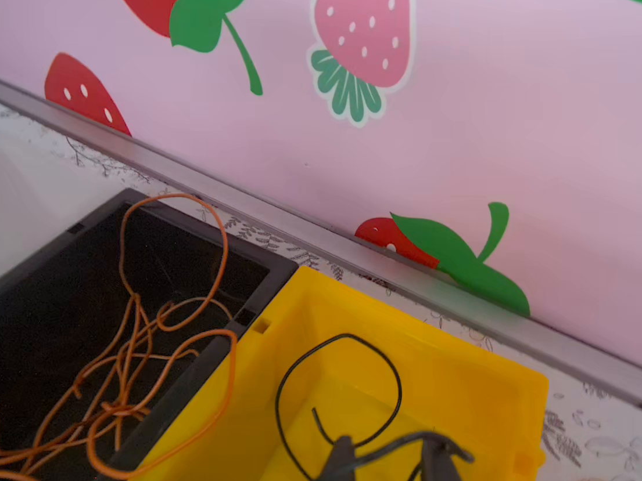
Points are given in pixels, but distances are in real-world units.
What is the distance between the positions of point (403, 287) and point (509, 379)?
0.480ft

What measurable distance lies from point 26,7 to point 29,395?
38.0 cm

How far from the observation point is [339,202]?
32.1cm

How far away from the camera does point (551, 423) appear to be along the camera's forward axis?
0.660ft

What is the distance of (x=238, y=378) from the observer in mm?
162

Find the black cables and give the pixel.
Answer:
(344, 336)

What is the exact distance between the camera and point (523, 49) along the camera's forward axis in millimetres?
171

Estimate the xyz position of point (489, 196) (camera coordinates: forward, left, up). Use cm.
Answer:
(22.9, -10.6, 2.5)

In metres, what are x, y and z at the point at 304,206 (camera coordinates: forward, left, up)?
(0.356, 0.011, 0.028)

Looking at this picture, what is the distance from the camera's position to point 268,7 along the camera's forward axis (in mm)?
252

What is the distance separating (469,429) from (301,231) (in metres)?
0.20

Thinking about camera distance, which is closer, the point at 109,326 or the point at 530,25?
the point at 530,25

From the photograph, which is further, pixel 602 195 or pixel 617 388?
pixel 617 388

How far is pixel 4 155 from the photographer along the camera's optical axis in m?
0.30

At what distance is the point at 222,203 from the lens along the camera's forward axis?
36.2cm

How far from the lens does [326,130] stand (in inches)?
11.14

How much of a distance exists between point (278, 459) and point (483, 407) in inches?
4.27

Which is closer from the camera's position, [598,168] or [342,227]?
[598,168]
